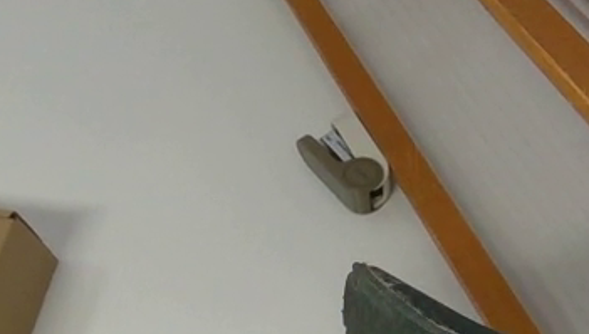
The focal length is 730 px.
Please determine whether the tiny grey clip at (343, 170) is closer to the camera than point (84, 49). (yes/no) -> yes
